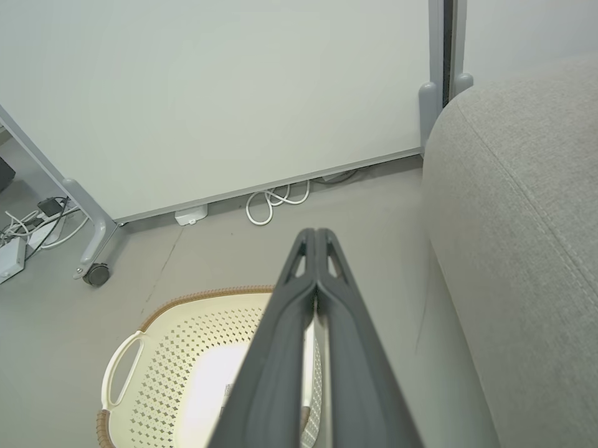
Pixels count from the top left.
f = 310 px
(1) Which one's further back, the spot at pixel 229,81 or the spot at pixel 456,395?
Solution: spot at pixel 229,81
(2) camera to the basket seen at 170,354 distance pls
(in centimeters)
Solution: 54.1
(3) The spot at pixel 306,16 or the spot at pixel 55,314, which one's closer?
Solution: spot at pixel 306,16
